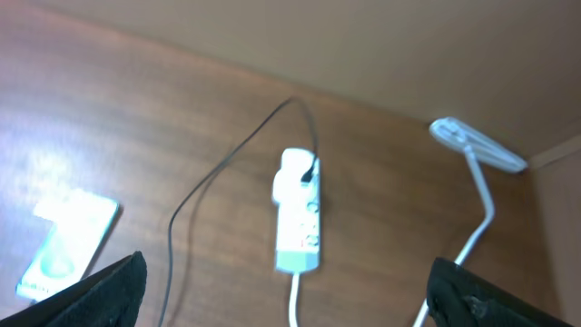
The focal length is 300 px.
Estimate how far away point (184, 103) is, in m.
0.558
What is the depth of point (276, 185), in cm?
49.5
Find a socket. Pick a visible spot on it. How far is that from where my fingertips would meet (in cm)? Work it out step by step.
Where the fingertips would meet: pixel (287, 270), depth ≈ 9.5 cm
Socket: pixel (298, 213), depth ≈ 46.7 cm
Forward = object depth − fingertip depth = 46.7 − 9.5 = 37.2 cm
Right of the fingertips ≈ 1.7 cm
Down from the fingertips ≈ 4.6 cm
Total distance = √(forward² + right² + down²) = √(37.2² + 1.7² + 4.6²) = 37.5 cm
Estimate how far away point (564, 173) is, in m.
0.555
